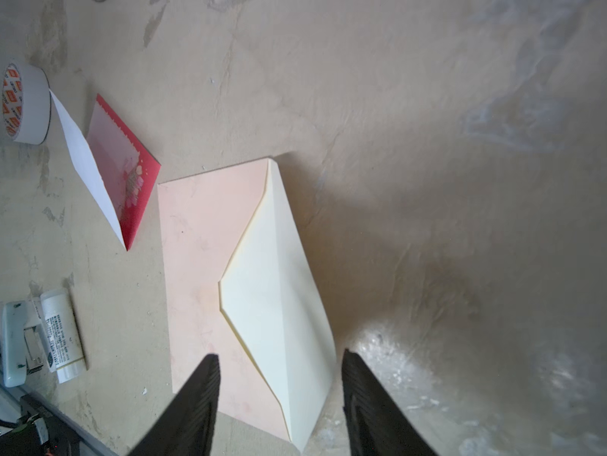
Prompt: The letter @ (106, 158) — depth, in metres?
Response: 0.232 metres

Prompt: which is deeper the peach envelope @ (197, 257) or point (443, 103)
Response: The peach envelope @ (197, 257)

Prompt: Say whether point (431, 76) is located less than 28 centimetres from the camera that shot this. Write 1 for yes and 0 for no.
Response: 1

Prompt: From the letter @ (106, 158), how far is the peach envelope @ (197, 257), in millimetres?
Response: 149 millimetres

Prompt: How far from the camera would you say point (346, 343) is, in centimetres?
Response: 13.7 centimetres

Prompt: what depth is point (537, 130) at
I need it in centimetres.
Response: 10.0 centimetres

